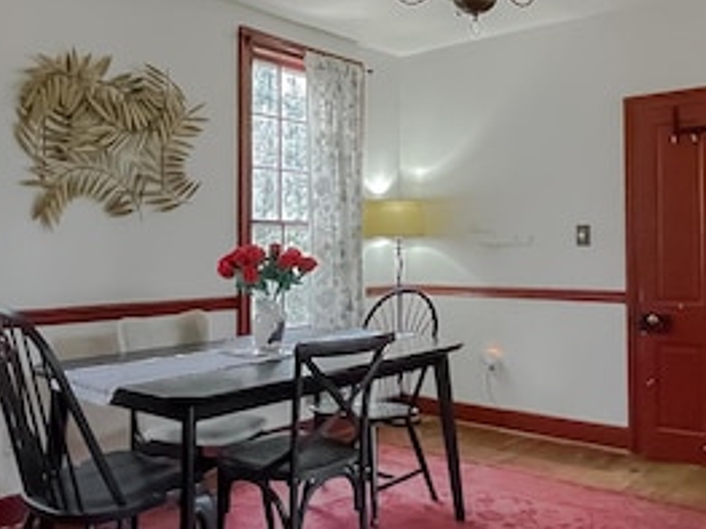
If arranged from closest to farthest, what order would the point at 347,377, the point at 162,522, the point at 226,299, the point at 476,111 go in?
the point at 347,377
the point at 162,522
the point at 226,299
the point at 476,111

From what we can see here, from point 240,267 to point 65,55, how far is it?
130 cm

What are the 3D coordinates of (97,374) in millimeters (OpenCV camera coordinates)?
(-858, 366, 2498)

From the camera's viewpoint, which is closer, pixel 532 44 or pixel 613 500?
pixel 613 500

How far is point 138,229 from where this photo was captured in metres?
3.58

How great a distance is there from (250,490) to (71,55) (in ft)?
7.20

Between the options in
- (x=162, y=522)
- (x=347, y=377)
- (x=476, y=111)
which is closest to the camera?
(x=347, y=377)

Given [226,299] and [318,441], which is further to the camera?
[226,299]

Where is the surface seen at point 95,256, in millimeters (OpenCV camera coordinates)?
(-1188, -42, 3404)

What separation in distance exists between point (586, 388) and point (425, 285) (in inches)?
51.2

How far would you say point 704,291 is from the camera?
157 inches

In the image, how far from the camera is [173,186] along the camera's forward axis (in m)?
3.70

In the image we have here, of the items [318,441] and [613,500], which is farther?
[613,500]

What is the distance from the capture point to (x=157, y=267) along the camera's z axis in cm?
367

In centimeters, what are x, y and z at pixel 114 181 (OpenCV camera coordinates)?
(-112, -40, 345)

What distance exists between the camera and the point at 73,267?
10.9 ft

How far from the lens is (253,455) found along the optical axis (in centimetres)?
248

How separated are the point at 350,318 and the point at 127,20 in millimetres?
2133

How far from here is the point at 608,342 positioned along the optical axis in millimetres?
4344

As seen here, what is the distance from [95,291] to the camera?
3405mm

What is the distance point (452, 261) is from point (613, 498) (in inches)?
78.3

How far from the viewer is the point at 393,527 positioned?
309 centimetres

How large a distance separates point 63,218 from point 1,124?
0.47 m
